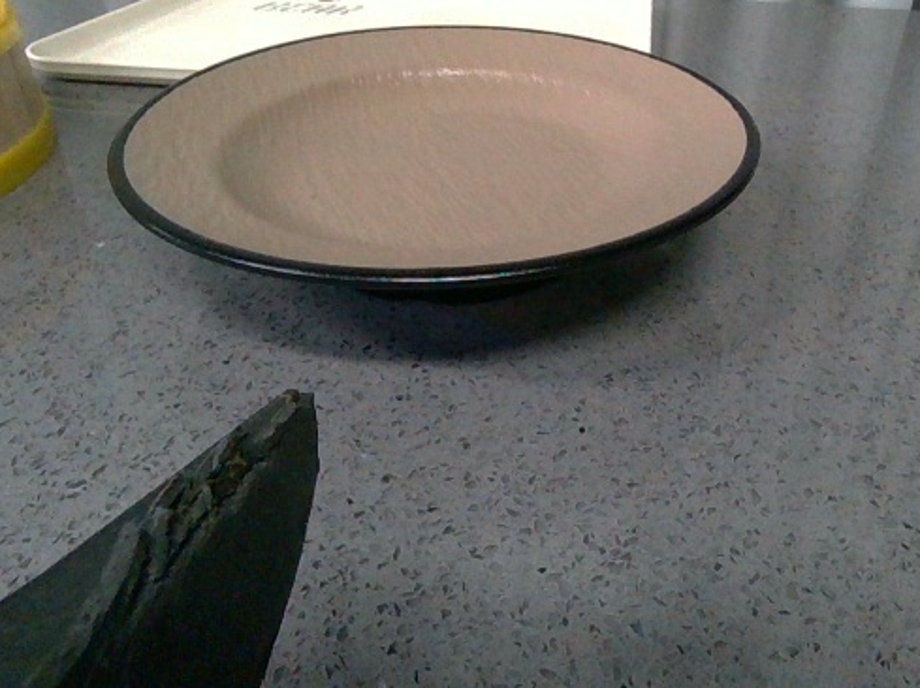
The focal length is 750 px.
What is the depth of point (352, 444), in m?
0.197
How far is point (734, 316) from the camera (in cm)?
25.1
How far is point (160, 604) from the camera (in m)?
0.067
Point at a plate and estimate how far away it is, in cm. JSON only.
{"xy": [412, 156], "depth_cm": 30.5}
